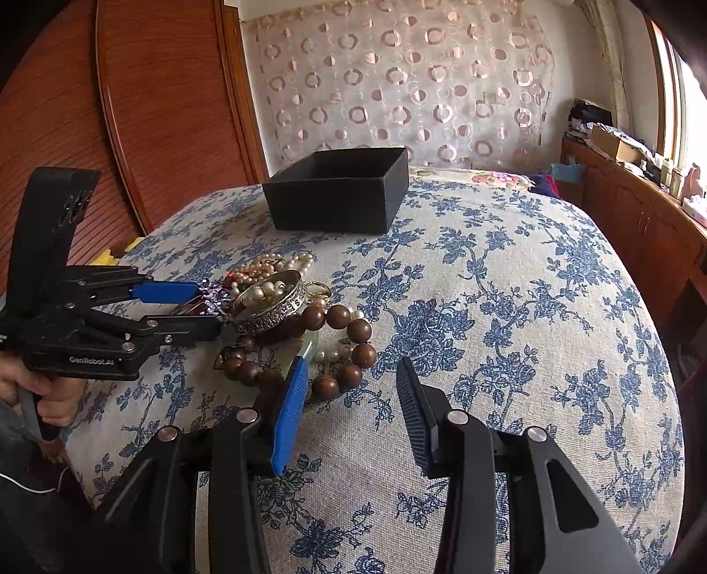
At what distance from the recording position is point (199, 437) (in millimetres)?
67

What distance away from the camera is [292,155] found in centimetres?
210.4

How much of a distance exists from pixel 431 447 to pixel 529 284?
0.555 ft

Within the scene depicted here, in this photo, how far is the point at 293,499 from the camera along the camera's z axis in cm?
9.8

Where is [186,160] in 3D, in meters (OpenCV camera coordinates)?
(-0.698, -0.578, 0.883)

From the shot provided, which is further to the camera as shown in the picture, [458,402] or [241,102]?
[241,102]

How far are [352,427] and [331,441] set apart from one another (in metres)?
0.01

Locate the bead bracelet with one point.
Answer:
[336, 344]

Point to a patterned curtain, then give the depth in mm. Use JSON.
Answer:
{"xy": [397, 79], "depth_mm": 1484}

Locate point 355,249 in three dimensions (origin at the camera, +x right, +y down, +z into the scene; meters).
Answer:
(0.003, -0.043, 0.240)

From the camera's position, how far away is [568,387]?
0.11m

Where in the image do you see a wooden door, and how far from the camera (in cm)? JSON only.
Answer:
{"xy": [154, 110], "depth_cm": 63.6}

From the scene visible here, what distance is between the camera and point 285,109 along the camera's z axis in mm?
1818

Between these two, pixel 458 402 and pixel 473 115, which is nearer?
pixel 458 402

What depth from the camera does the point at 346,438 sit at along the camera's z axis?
120 millimetres

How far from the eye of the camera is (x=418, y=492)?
95mm

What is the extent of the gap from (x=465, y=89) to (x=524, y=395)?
2.12m

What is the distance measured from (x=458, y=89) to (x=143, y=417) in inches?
87.01

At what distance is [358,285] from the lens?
20.2cm

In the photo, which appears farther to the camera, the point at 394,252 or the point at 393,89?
the point at 393,89
